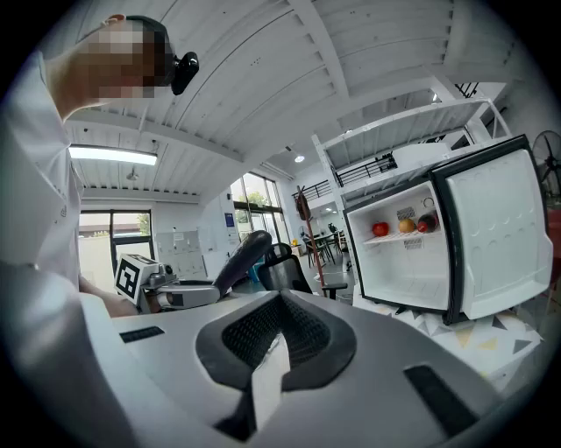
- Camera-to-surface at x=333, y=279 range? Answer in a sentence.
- That's 2.30 m.
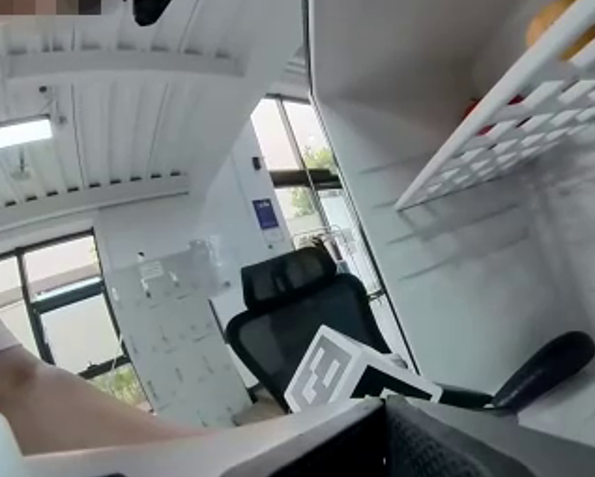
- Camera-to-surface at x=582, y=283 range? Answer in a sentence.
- That's 0.20 m.
